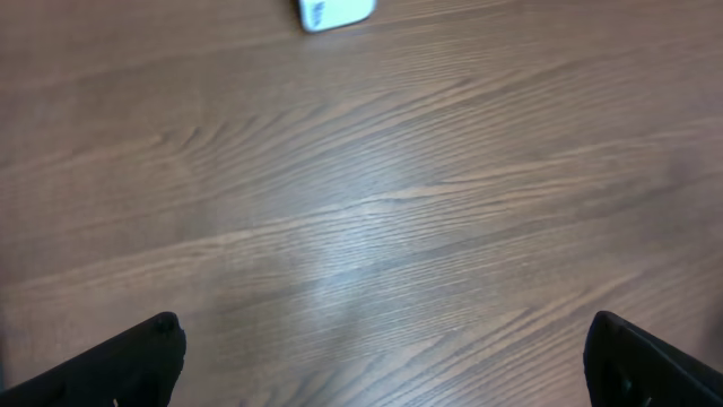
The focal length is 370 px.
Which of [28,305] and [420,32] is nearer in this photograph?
[28,305]

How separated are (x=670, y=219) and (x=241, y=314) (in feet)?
1.735

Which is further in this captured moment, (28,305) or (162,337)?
(28,305)

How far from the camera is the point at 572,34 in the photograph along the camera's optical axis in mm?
498

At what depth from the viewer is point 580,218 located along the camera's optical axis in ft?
1.455

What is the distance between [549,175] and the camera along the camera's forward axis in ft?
1.475

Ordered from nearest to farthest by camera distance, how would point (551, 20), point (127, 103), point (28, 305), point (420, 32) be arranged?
1. point (28, 305)
2. point (127, 103)
3. point (420, 32)
4. point (551, 20)

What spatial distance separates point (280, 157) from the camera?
16.07 inches

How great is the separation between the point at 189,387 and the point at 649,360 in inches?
15.21

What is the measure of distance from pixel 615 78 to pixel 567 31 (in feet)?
0.299

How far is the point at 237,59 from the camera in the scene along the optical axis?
16.74 inches

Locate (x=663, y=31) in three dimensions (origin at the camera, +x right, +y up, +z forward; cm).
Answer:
(43.2, 24.9, 52.1)

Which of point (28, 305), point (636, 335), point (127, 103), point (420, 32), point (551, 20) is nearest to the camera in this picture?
point (636, 335)

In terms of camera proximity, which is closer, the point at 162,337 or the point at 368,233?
the point at 162,337

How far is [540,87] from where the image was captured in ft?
1.552

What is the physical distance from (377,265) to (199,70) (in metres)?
0.298

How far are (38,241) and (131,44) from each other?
0.231 m

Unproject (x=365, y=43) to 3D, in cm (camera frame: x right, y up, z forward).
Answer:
(0.3, 19.9, 45.2)

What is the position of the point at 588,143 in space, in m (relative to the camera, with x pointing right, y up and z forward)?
(0.288, 0.079, 0.466)

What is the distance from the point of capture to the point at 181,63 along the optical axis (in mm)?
415

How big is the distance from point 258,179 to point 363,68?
0.184 metres

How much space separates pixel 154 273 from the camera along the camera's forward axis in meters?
0.367

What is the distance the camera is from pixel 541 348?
405 mm
